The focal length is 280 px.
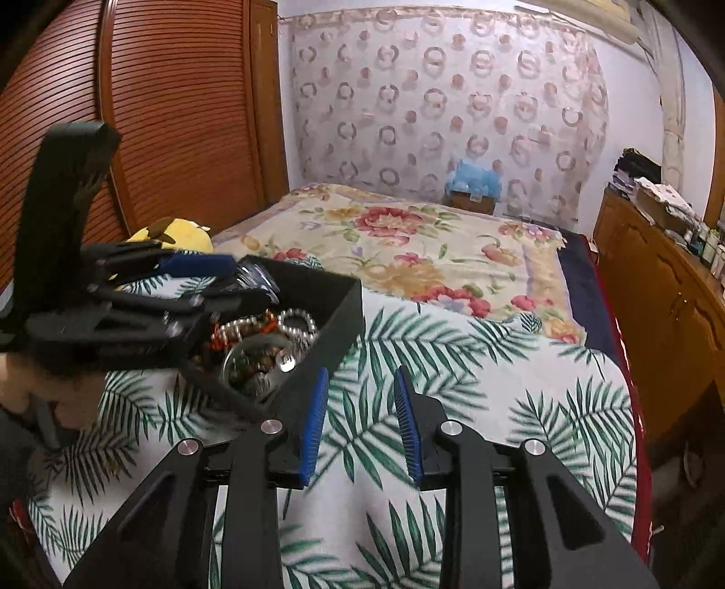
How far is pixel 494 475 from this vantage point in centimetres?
6.1

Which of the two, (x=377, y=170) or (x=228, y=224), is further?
(x=377, y=170)

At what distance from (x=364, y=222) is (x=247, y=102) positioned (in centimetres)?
80.6

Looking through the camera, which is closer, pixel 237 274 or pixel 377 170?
pixel 237 274

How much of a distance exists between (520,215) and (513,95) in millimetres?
861

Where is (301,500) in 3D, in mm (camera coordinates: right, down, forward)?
(-38, 124, 143)

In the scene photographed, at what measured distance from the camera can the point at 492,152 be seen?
1531mm

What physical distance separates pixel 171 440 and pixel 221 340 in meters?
0.102

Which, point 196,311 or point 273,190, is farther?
point 273,190

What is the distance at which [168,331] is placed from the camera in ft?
0.306

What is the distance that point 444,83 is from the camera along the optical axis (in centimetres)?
134.3

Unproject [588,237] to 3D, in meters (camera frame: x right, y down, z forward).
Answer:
(1.676, -0.505, 1.508)

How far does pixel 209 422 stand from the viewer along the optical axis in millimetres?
183

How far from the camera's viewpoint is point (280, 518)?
0.132 m

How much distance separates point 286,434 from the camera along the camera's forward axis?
0.074 m

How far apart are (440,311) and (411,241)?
0.760m

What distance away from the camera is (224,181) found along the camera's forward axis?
101.9 cm

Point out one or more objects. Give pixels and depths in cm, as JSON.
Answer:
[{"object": "floral blanket", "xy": [408, 244], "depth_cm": 95.9}, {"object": "patterned curtain", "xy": [448, 104], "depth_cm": 143.6}]
